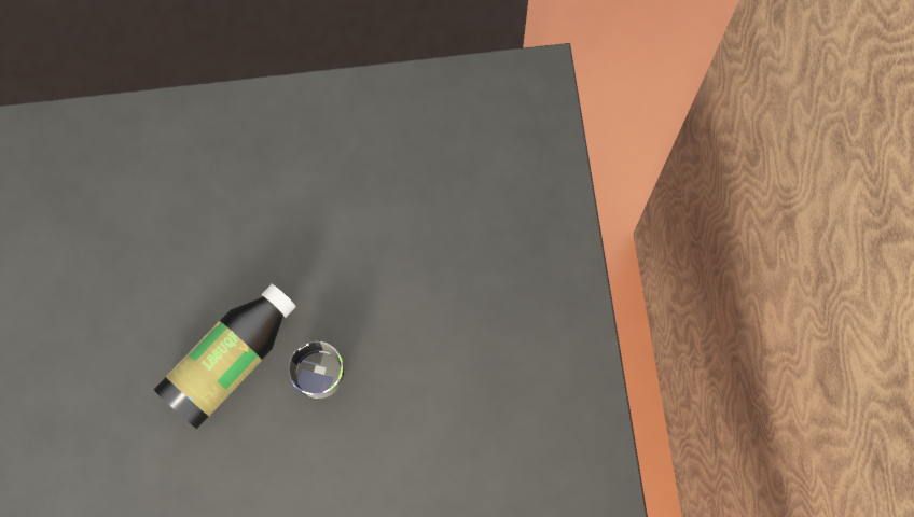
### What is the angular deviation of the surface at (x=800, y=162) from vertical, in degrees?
0 deg

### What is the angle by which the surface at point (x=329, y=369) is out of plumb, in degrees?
90 deg

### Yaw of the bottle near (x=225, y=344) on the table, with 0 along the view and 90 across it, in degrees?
42 deg

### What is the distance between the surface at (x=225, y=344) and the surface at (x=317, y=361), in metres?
0.088 m

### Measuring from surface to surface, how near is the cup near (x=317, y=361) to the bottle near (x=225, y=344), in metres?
0.021 m

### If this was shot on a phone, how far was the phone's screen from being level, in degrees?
17 deg

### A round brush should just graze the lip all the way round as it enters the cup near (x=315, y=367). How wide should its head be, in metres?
0.045 m

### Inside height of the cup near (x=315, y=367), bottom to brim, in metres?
0.031 m

